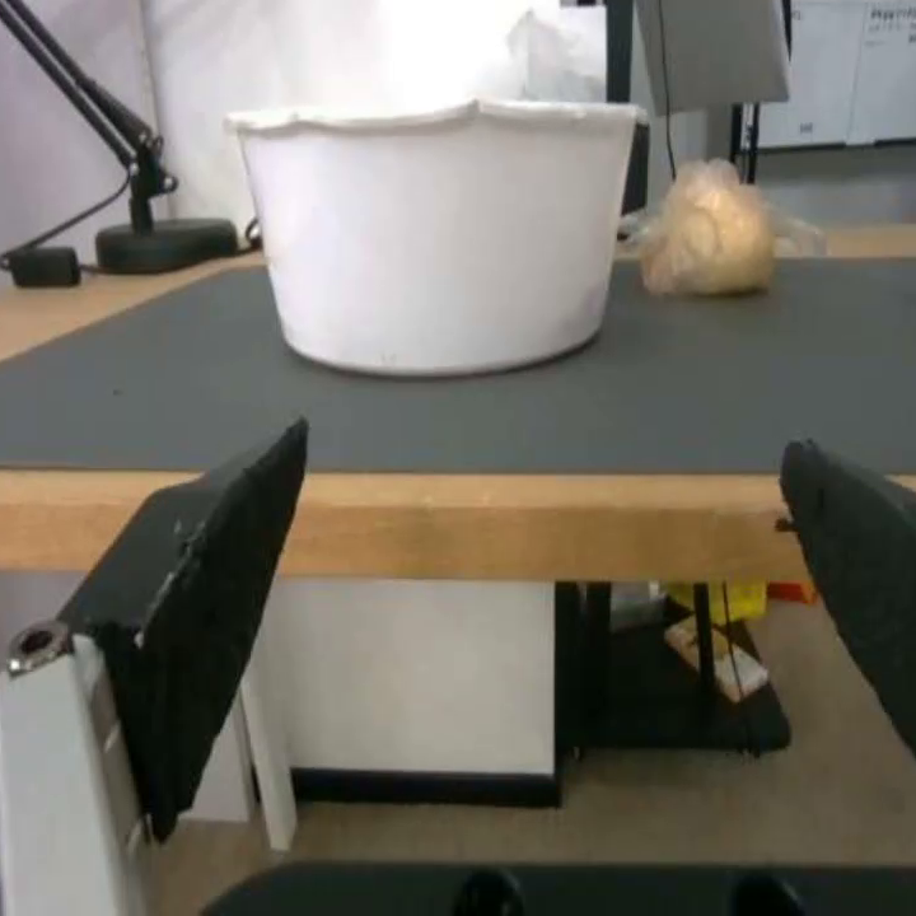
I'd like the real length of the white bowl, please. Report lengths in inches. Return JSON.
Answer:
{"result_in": 7.2}
